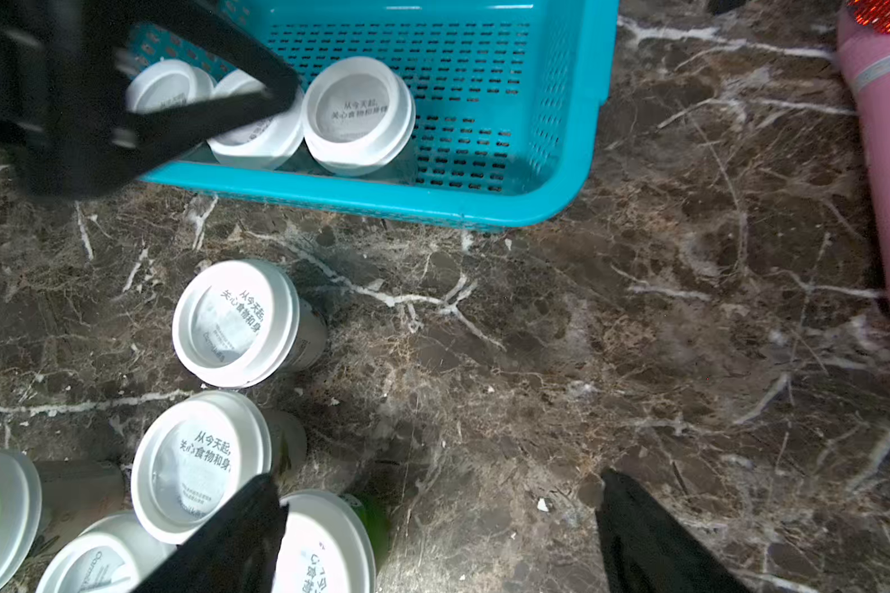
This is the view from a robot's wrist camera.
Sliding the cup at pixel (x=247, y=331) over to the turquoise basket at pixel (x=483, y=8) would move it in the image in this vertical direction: up.
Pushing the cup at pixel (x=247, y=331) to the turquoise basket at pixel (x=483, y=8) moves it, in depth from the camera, farther
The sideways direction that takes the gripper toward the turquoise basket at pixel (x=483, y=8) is right.
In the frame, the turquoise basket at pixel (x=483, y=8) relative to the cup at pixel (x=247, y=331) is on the right.
